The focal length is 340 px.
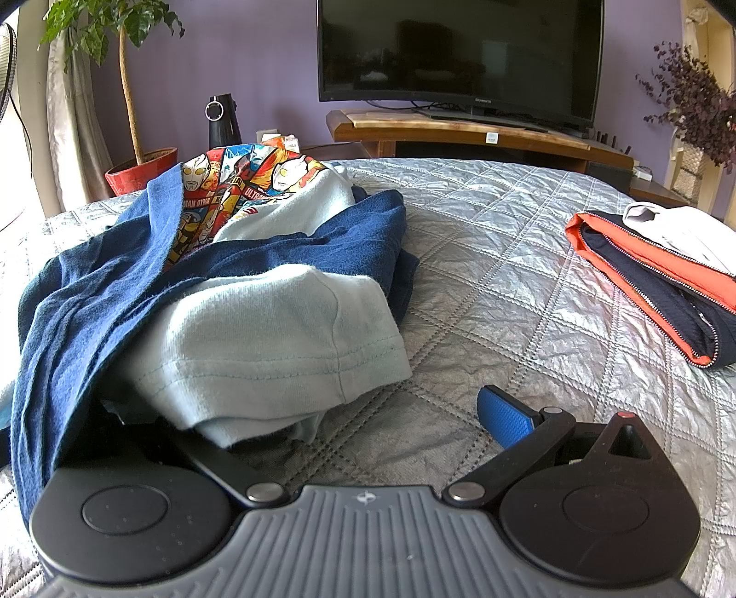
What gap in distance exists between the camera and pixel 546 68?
2.390ft

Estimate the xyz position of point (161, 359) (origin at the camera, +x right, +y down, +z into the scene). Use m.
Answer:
(-0.047, 0.010, 0.067)

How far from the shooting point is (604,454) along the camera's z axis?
60 millimetres

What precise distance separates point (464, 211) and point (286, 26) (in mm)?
1256

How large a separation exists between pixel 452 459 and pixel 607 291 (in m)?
0.177

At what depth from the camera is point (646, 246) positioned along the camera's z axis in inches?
6.88

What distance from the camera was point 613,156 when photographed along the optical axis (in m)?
0.812

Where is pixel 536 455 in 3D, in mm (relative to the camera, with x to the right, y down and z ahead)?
(39, 33, 67)

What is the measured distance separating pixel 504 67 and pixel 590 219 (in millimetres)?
868

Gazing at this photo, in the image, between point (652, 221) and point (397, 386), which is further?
point (652, 221)

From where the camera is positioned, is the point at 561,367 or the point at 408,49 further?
the point at 408,49

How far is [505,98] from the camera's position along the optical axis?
31.89 inches

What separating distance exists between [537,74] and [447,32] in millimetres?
299

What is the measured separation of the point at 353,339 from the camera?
10.5cm

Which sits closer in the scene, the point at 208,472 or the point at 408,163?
the point at 208,472

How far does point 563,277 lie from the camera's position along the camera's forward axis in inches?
8.26

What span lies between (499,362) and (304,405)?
10.0 cm

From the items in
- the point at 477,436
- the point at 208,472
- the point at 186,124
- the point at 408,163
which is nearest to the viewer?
the point at 208,472

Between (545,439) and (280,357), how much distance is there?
0.072 meters

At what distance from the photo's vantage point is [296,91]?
1079 millimetres

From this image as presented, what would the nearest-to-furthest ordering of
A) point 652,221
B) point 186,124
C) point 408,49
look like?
1. point 652,221
2. point 408,49
3. point 186,124

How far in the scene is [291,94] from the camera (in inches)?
42.68

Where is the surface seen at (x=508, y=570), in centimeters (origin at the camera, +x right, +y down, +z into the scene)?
(2.0, 3.7, 3.6)
